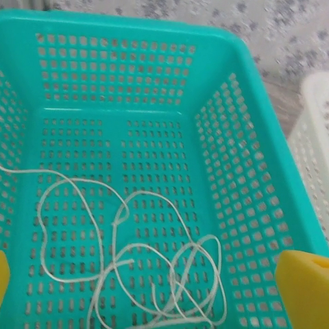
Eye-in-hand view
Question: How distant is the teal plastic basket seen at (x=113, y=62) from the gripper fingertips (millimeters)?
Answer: approx. 250 mm

